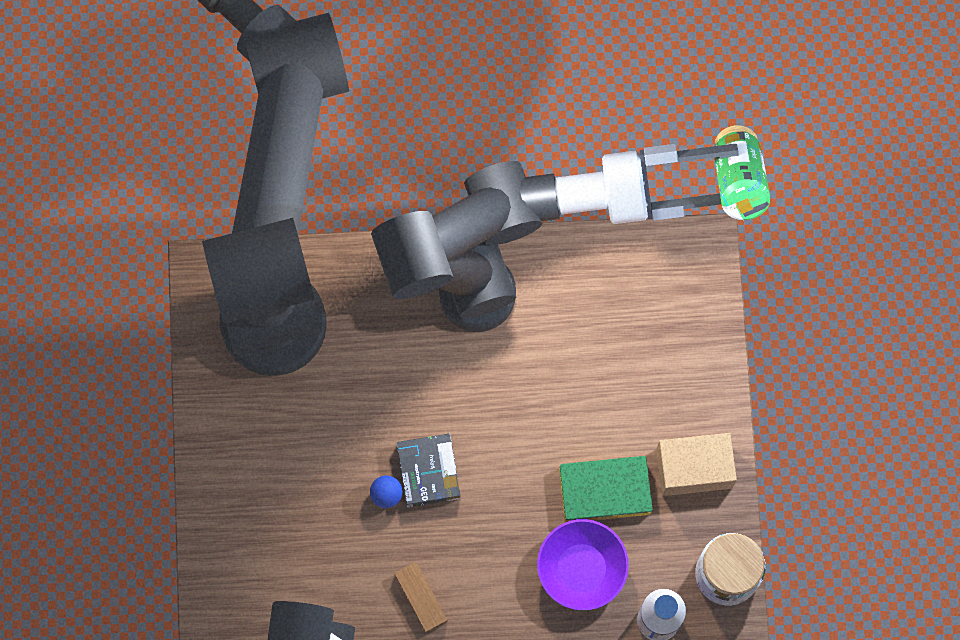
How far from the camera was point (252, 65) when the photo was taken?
11.684ft

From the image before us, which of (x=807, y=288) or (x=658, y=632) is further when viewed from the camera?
(x=807, y=288)

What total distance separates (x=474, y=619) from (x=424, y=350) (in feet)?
1.201

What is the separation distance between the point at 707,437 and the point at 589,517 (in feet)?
0.611

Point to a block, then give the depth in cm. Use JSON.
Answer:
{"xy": [420, 597], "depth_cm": 359.0}

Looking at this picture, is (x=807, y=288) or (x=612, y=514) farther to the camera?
(x=807, y=288)

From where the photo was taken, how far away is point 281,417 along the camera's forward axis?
3.660m

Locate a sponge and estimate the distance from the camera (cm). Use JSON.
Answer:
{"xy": [605, 489], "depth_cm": 361.0}

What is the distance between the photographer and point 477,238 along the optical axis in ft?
11.346

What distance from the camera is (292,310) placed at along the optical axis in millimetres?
3525

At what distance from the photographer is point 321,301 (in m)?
3.664

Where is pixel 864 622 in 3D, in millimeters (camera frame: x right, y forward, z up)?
(592, 4244, -466)

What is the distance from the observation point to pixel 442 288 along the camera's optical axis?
3475 mm

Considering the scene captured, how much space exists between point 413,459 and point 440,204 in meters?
0.854

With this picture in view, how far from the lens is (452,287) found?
3.480m

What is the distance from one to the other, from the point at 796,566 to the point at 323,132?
1018 mm

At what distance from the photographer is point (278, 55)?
11.695ft

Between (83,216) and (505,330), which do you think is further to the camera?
(83,216)

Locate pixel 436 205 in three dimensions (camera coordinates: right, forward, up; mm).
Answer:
(-69, 4393, 182)
